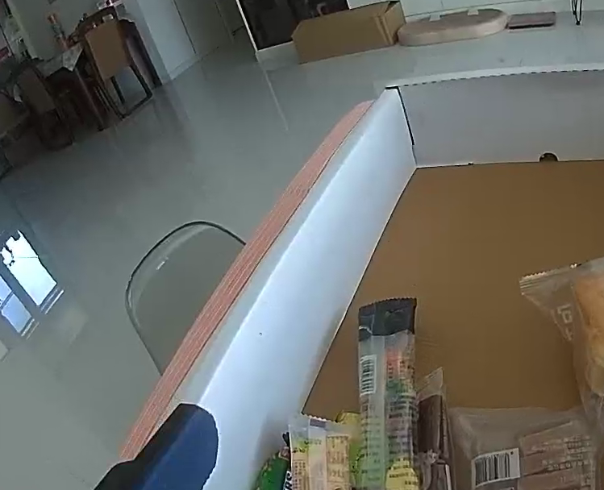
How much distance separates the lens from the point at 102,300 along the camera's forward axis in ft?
6.033

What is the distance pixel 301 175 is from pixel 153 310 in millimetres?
365

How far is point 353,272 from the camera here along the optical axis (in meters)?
0.408

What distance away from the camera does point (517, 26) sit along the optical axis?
225.1cm

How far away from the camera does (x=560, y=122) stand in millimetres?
404

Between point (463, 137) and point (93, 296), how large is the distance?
1.772 metres

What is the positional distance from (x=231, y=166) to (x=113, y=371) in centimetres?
106.7

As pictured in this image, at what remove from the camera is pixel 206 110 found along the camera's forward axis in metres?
3.009

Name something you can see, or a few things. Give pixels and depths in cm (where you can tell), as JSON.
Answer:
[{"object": "long dark stick pack", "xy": [389, 437], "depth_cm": 27.5}, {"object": "clear biscuit packet", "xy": [546, 485]}, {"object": "white box", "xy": [272, 324], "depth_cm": 31.7}, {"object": "brown bar", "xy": [435, 461], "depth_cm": 25.9}, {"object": "clear chair", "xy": [179, 276]}]

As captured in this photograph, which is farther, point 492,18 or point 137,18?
point 137,18

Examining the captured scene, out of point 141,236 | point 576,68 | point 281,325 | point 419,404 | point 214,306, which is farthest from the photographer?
point 141,236

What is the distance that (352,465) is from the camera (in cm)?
27.3

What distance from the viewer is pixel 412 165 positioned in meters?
0.508

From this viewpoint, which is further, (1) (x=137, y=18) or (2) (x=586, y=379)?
(1) (x=137, y=18)

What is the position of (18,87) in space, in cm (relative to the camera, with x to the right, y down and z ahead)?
(-257.1, -135.3, 371.1)

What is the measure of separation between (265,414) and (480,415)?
13.5cm

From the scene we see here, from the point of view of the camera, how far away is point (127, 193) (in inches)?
98.48

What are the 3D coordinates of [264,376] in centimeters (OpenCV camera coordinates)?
(-2.6, 8.3, 30.8)
